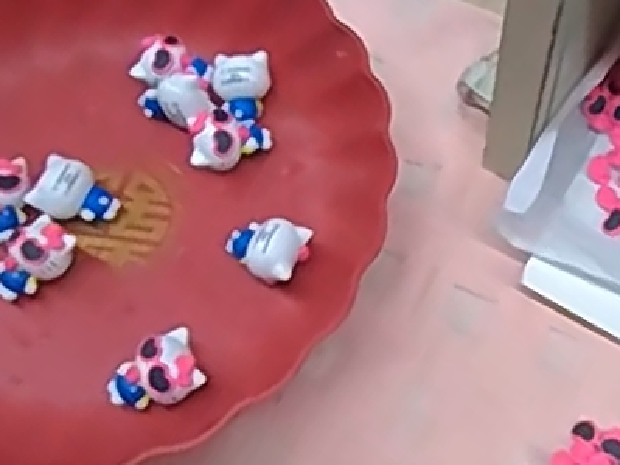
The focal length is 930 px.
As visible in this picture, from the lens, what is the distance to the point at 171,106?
1.390ft

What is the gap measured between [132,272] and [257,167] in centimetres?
7.1

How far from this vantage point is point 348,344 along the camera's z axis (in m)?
0.384

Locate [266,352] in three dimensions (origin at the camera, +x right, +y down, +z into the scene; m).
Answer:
(-0.016, 0.047, 0.382)

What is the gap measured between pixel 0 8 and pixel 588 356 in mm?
306

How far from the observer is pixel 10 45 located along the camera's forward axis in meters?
0.450

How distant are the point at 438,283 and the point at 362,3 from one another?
15.7 centimetres

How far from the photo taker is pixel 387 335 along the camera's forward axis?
38.7 cm

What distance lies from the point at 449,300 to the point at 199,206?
0.384ft

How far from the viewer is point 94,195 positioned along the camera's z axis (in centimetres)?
41.2

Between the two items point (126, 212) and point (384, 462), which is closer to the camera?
point (384, 462)

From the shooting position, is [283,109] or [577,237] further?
[283,109]

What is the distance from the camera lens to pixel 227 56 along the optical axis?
43.6 centimetres

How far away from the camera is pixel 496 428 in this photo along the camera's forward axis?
1.223 ft

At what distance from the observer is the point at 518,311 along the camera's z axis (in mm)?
387

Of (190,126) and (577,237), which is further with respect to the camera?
(190,126)

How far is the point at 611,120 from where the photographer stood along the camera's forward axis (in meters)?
0.399

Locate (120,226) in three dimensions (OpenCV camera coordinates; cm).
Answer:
(-8.1, -0.4, 41.8)

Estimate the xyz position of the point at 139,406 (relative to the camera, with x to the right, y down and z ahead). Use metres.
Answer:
(-0.064, 0.066, 0.376)

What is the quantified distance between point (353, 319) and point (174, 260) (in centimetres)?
8.1

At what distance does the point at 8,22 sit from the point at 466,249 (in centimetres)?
23.7
